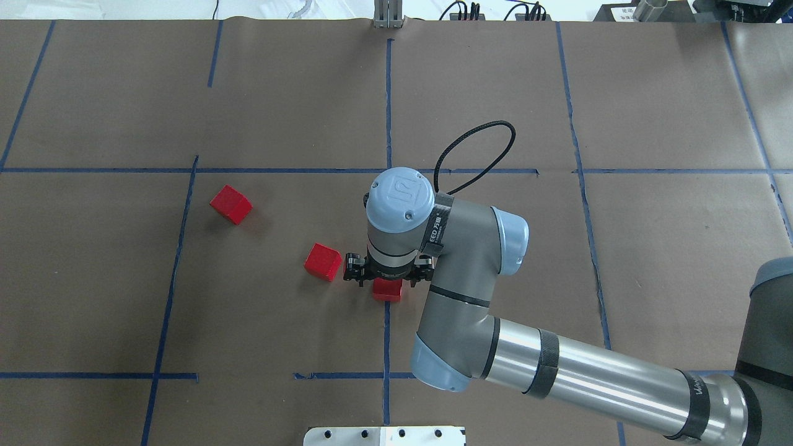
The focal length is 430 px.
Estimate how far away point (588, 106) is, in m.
0.958
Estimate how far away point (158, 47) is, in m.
1.005
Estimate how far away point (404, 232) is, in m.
0.507
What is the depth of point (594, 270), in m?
0.824
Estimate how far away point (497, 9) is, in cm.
119.5
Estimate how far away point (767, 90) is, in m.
0.978
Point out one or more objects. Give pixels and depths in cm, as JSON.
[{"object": "aluminium frame post", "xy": [386, 13], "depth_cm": 99.2}]
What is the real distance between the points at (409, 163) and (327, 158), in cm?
17.1
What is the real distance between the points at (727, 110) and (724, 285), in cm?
40.8
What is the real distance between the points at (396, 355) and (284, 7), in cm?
98.2
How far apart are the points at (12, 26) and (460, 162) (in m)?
1.104
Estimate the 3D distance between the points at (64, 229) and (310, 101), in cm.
55.1
